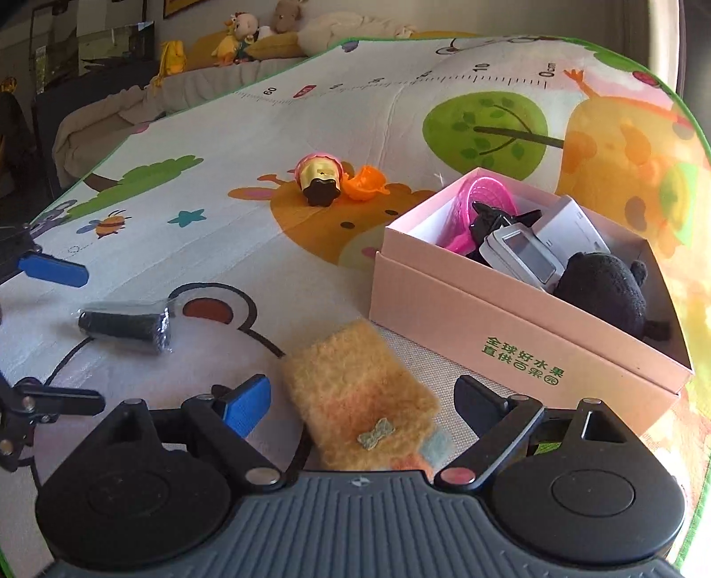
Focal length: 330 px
I'd like to know which is nearer the camera: the fuzzy yellow knitted pouch seen at (360, 400) or the yellow toy cupcake seen at (320, 177).
a: the yellow toy cupcake
b: the fuzzy yellow knitted pouch
b: the fuzzy yellow knitted pouch
How far from the camera would you say the pink cardboard box seen at (510, 337) is?
a: 162mm
b: 98mm
a: 162mm
How far is the black plush toy seen at (609, 289) from where the picture was taken?
a: 322mm
b: 86mm
c: 623mm
d: 166mm
d: 166mm
From this vantage point, how far off is the orange cup seen at (366, 179)?
a: 733mm
b: 1473mm
c: 365mm
c: 365mm
How distant is the fuzzy yellow knitted pouch seen at (360, 400) from the spot at pixel (386, 358)?
a: 42mm
b: 22mm
b: 22mm
